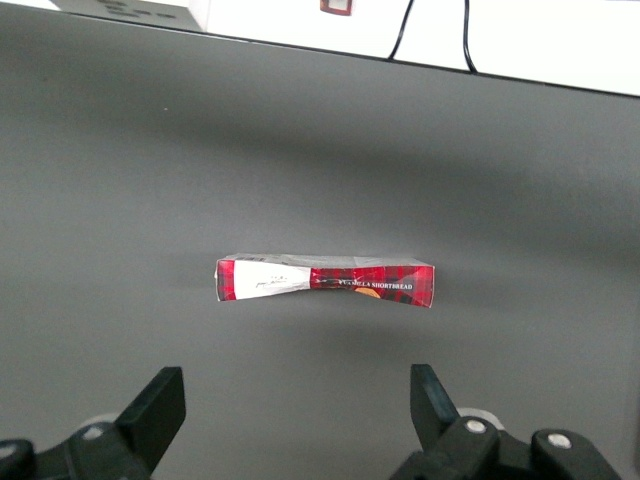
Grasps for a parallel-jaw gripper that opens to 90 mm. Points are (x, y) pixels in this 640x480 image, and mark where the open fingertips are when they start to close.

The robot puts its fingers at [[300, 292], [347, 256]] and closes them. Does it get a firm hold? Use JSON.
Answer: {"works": false, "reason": "slips"}

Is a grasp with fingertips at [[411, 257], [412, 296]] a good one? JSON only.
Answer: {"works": false, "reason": "finger_hits_object"}

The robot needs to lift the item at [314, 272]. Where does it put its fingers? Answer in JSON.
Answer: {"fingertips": [[324, 294], [325, 254]]}

